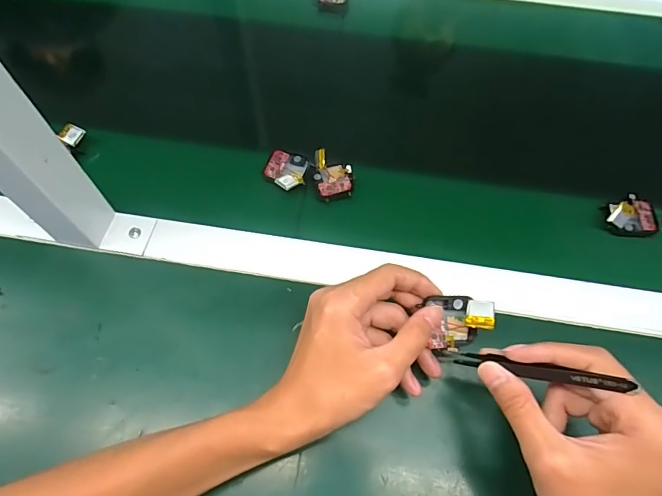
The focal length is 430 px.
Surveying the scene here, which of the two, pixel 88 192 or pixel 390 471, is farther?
pixel 88 192

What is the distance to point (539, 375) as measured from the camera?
26.8cm

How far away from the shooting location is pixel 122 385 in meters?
0.337

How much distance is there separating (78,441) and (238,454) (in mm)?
137

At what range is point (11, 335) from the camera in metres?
0.347

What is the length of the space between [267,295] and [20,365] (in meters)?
0.196

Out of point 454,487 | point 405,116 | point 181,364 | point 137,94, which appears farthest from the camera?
point 137,94

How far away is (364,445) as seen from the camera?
31.7 cm

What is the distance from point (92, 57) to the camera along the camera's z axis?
1382mm

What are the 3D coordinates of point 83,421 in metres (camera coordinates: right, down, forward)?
(-0.185, 0.129, 0.323)

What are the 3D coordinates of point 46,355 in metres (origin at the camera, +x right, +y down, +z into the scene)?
(-0.223, 0.085, 0.339)

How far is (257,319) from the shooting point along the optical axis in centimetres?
36.0

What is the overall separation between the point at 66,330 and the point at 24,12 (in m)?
1.236

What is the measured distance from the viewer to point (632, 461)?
0.754 feet

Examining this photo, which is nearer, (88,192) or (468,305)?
(468,305)

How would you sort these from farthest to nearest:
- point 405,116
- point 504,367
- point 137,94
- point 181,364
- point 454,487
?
point 137,94, point 405,116, point 181,364, point 454,487, point 504,367

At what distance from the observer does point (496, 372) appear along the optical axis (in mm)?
279

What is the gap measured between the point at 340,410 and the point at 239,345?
11.5cm

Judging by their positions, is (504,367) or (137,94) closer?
(504,367)

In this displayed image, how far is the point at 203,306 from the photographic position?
1.202 ft

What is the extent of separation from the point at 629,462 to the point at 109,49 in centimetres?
157.4

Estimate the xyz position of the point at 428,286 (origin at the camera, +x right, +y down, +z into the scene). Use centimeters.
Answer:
(7.1, 2.8, 31.7)
